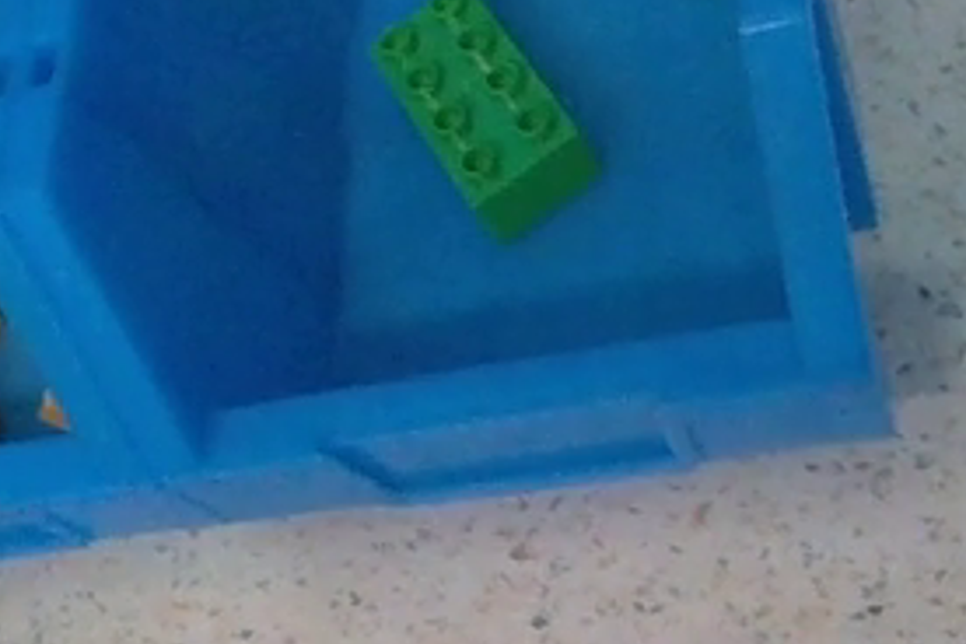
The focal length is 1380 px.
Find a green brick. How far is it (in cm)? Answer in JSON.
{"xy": [498, 124], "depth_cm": 33.3}
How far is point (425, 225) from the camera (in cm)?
35.5
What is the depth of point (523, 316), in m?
0.34
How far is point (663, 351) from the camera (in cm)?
26.0
